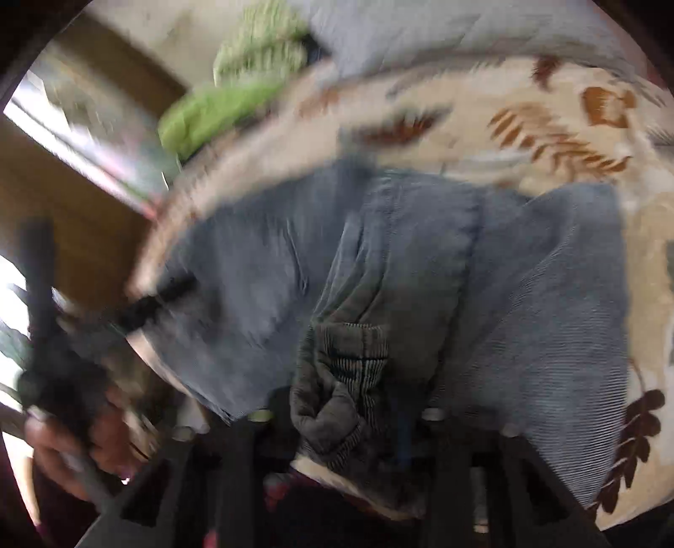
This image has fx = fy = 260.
The photo places pixel [355, 475] at a depth of 9.8 cm.
In camera coordinates, pixel [237, 345] has a depth of 17.4 cm.
The vector from pixel [290, 451] to pixel [237, 345] has a length of 11.5 cm.
In this photo, of pixel [174, 211] and pixel [290, 451], the more distant one is pixel [174, 211].
The z-distance from the camera to pixel [405, 86] is 27.4 cm.
